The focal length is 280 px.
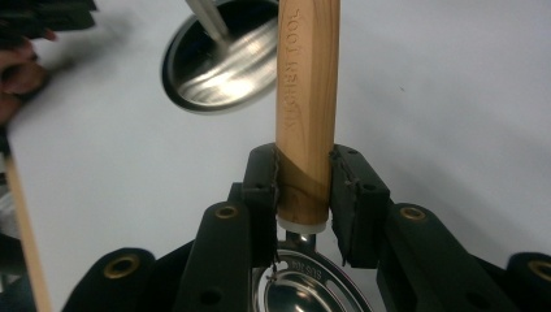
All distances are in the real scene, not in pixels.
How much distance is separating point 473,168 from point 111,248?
0.26 meters

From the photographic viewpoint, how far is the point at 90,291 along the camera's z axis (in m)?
0.05

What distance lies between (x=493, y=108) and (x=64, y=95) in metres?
0.41

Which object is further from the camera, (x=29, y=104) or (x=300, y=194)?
(x=29, y=104)

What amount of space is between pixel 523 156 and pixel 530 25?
0.319ft

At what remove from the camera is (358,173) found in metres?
0.08

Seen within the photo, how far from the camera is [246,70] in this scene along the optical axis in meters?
0.24

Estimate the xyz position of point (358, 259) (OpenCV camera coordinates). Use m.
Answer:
(0.023, 0.029, 0.079)

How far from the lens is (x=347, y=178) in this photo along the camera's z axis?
0.272 feet

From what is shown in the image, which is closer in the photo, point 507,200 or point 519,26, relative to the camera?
point 507,200

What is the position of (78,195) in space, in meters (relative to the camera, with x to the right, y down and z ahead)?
(-0.179, 0.036, 0.255)

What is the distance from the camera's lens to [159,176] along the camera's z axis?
23.5 centimetres

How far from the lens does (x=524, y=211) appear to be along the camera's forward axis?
0.15 m

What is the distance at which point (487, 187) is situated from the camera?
6.25 inches

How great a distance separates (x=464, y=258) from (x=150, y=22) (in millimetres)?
376

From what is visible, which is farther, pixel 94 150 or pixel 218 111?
pixel 94 150

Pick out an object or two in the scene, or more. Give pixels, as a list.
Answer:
- perforated metal bowl (306,286)

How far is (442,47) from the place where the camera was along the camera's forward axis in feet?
0.66
